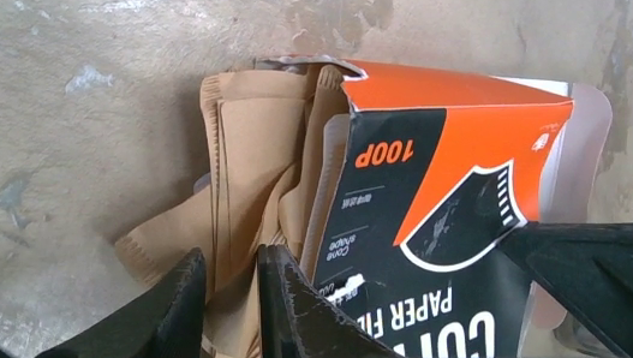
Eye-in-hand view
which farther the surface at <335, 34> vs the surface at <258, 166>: surface at <335, 34>
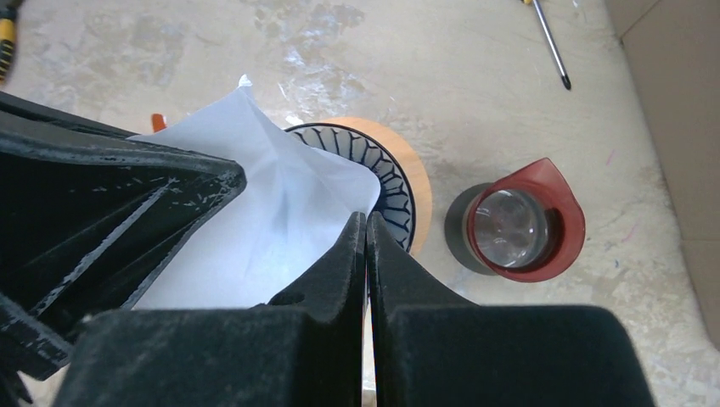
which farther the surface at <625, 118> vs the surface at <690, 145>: surface at <625, 118>
